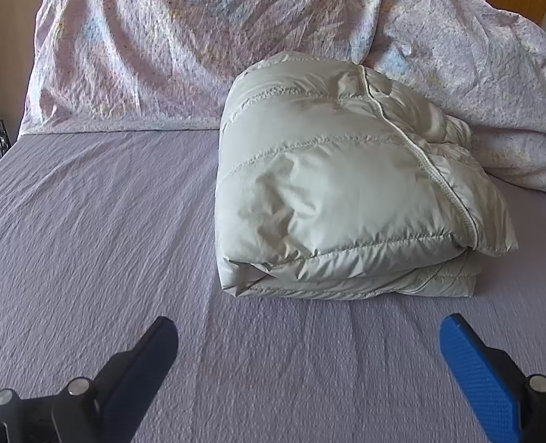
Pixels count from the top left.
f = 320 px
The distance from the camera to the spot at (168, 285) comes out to 26.0 centimeters.
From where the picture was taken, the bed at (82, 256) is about 26.7 centimeters away.
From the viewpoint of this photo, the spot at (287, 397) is 19.8 centimeters away.
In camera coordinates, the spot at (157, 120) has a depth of 43.2 centimeters.
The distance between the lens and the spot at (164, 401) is 18.8 centimeters.
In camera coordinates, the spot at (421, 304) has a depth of 26.3 centimeters.
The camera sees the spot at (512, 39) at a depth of 36.1 centimeters.
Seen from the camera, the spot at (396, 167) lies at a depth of 22.4 centimeters.
